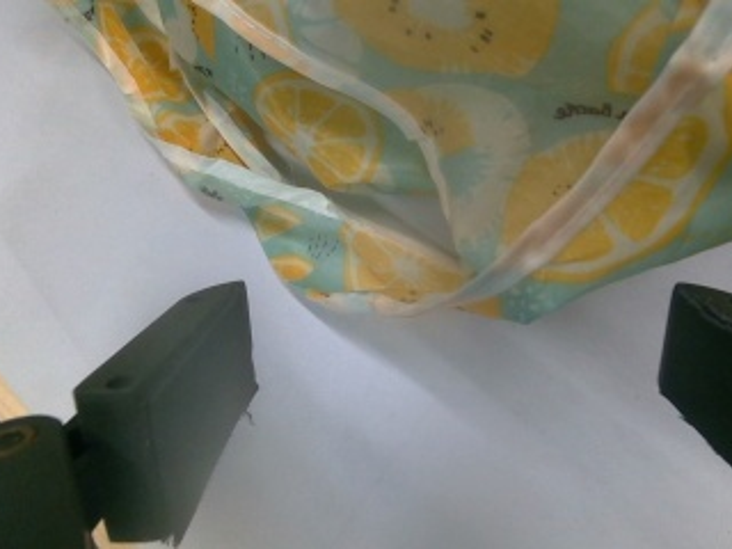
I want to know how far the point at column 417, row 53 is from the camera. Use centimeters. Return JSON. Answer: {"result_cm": 10.9}
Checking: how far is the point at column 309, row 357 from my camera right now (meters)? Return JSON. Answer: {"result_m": 0.184}
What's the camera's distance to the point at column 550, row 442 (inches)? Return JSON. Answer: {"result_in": 6.4}
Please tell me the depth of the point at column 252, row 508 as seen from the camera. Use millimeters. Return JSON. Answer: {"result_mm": 180}
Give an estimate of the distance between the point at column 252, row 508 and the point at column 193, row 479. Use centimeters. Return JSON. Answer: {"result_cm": 12.0}
